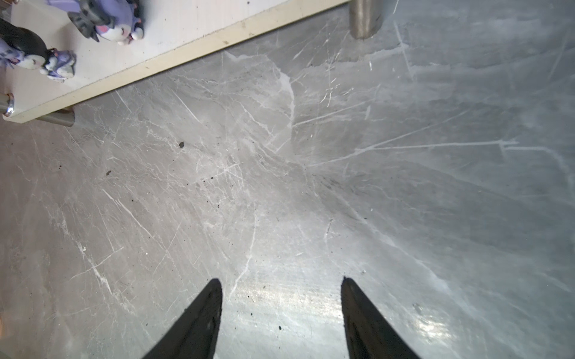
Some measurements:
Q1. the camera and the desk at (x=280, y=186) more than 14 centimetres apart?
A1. Yes.

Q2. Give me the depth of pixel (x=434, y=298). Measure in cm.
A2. 14.2

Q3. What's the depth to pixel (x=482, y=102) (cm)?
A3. 13.9

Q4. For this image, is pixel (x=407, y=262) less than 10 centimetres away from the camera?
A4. No.

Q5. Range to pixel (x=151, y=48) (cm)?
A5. 17.4

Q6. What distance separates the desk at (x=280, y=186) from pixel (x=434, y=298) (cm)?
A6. 13.9

